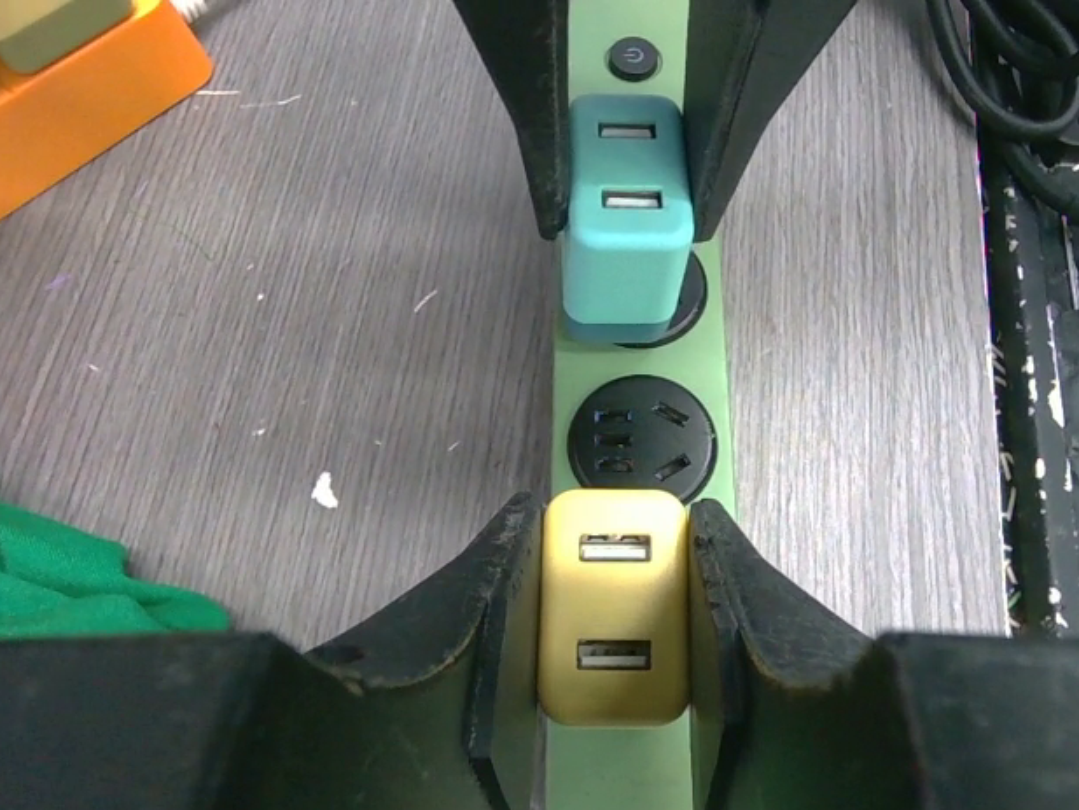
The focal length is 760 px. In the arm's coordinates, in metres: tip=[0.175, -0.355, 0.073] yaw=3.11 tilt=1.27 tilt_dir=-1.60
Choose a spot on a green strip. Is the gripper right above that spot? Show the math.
Green strip: at (616, 768)
Where the gripper would land: (611, 515)
Gap right in the picture ≈ 0.001 m
Gap up in the picture ≈ -0.046 m
Picture right, in the arm's axes = (cos(yaw), sin(yaw)) = (cos(3.11), sin(3.11)) = (-1.000, 0.032)
Picture up, in the arm's axes = (-sin(yaw), cos(yaw)) = (-0.032, -1.000)
Move = gap right × picture right + gap up × picture up = 0.001 × (-1.000, 0.032) + (-0.046) × (-0.032, -1.000) = (0.000, 0.046) m
Goal = tip + move = (0.175, -0.355) + (0.000, 0.046) = (0.175, -0.309) m
Distance to move = √(0.000² + 0.046²) = 0.046 m
Lined up (within 0.02 m)? 0.046 ≥ 0.02, so no
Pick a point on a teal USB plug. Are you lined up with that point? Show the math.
Teal USB plug: at (626, 245)
Where the gripper would land: (611, 515)
Gap right in the picture ≈ 0.003 m
Gap up in the picture ≈ 0.051 m
Picture right, in the arm's axes = (cos(yaw), sin(yaw)) = (cos(3.11), sin(3.11)) = (-1.000, 0.032)
Picture up, in the arm's axes = (-sin(yaw), cos(yaw)) = (-0.032, -1.000)
Move = gap right × picture right + gap up × picture up = 0.003 × (-1.000, 0.032) + 0.051 × (-0.032, -1.000) = (-0.005, -0.051) m
Goal = tip + move = (0.175, -0.355) + (-0.005, -0.051) = (0.170, -0.406) m
Distance to move = √((-0.005)² + (-0.051)²) = 0.051 m
Lined up (within 0.02 m)? 0.051 ≥ 0.02, so no
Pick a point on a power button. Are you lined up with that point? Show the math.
Power button: at (632, 53)
Where the gripper would land: (611, 515)
Gap right in the picture ≈ 0.005 m
Gap up in the picture ≈ 0.150 m
Picture right, in the arm's axes = (cos(yaw), sin(yaw)) = (cos(3.11), sin(3.11)) = (-1.000, 0.032)
Picture up, in the arm's axes = (-sin(yaw), cos(yaw)) = (-0.032, -1.000)
Move = gap right × picture right + gap up × picture up = 0.005 × (-1.000, 0.032) + 0.150 × (-0.032, -1.000) = (-0.010, -0.150) m
Goal = tip + move = (0.175, -0.355) + (-0.010, -0.150) = (0.165, -0.505) m
Distance to move = √((-0.010)² + (-0.150)²) = 0.150 m
Lined up (within 0.02 m)? 0.150 ≥ 0.02, so no
